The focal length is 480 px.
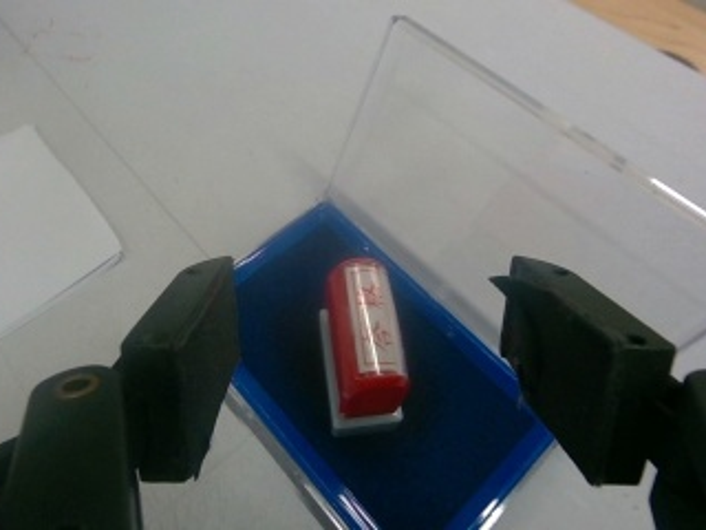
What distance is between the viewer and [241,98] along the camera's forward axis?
0.887 feet

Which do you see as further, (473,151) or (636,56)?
(636,56)

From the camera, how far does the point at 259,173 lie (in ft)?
0.803

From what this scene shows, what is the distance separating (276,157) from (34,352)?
0.471 feet

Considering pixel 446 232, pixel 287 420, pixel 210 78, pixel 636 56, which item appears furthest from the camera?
pixel 636 56

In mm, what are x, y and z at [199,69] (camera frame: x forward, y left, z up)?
(281, 92, 117)

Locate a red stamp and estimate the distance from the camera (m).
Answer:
(367,334), 0.134 m

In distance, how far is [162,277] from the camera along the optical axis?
0.697ft

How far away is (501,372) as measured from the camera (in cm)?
18.3

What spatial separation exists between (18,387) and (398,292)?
158mm

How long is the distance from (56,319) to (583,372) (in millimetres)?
205

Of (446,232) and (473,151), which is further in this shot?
(446,232)

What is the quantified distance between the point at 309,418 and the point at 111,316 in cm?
9.9

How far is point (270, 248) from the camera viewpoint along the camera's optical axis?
203 mm

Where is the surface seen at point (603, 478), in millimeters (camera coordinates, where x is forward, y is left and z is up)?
(75, -38, -33)

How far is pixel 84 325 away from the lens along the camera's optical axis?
0.653ft

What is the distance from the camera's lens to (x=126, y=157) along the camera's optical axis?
0.803 feet

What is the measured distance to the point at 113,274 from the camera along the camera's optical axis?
211 mm
